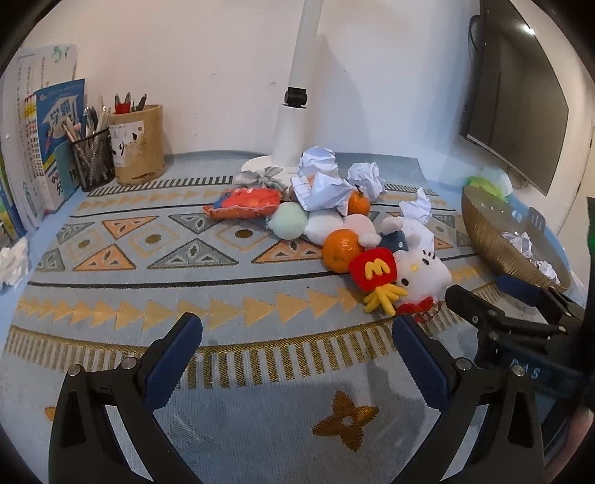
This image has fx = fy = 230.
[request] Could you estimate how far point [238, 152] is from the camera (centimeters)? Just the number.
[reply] 39.1
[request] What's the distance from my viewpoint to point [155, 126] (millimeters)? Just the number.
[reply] 260
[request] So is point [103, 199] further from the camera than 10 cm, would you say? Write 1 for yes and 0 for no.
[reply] 1
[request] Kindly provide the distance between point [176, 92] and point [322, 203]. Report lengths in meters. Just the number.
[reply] 0.328
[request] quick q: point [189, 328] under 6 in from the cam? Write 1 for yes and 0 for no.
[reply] 1
